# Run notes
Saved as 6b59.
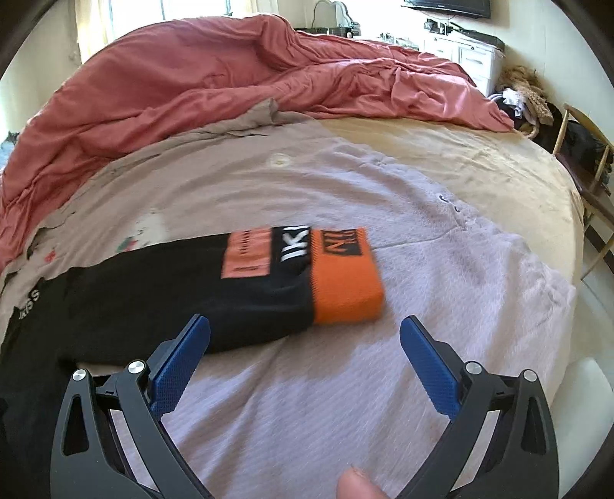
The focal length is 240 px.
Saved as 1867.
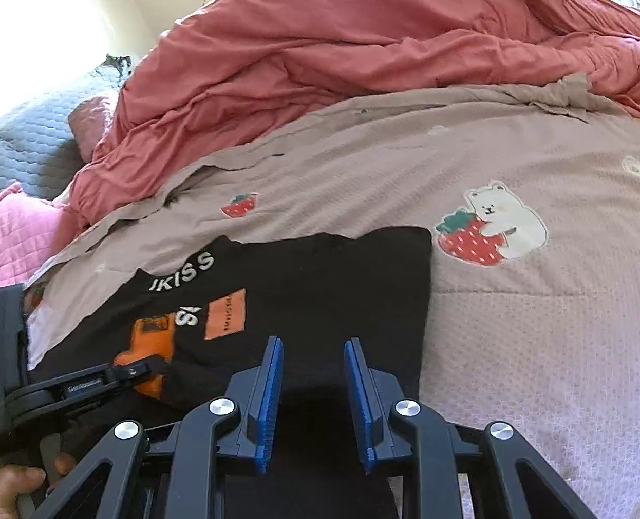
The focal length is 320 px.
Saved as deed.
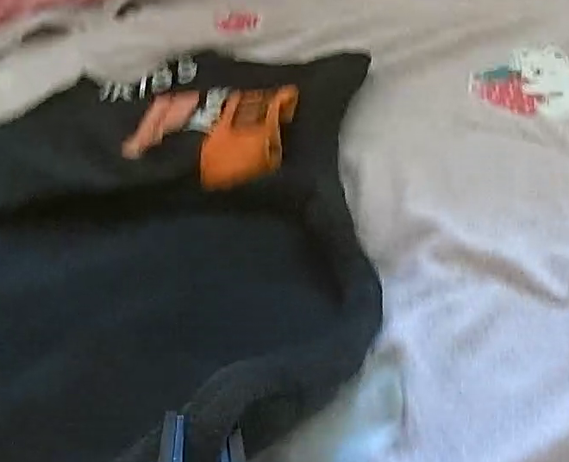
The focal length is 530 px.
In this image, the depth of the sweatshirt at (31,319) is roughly 26.5 cm.
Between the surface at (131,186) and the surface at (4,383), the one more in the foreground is the surface at (4,383).
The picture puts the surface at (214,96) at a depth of 38.8 cm.
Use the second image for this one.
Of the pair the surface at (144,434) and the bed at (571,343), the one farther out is the bed at (571,343).
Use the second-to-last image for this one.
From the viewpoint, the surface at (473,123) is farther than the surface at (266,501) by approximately 22.2 cm.
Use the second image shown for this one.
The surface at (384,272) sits 23.0 cm from the camera.
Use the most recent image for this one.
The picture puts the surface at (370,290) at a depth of 23.4 cm.
